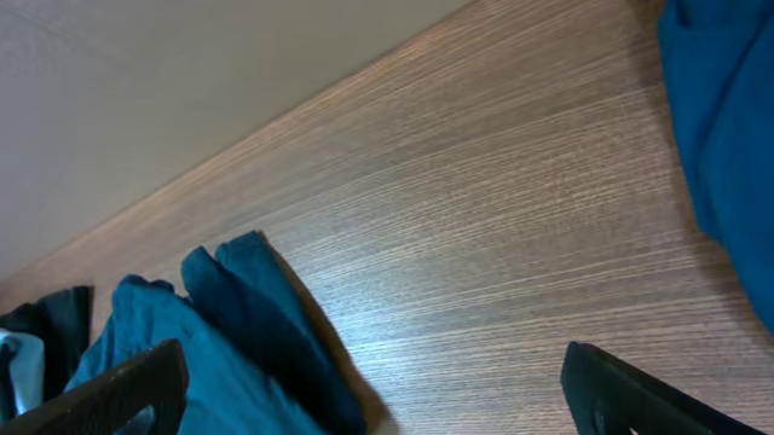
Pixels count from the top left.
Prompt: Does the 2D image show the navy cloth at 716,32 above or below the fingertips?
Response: In the 2D image, the navy cloth at 716,32 is above the fingertips.

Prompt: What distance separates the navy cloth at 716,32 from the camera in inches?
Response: That's 7.8 inches.

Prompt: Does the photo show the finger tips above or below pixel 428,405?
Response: In the photo, the finger tips are above pixel 428,405.

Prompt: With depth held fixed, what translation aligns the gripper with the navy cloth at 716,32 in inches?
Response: Slide 6.7 inches to the right and 2.9 inches up.

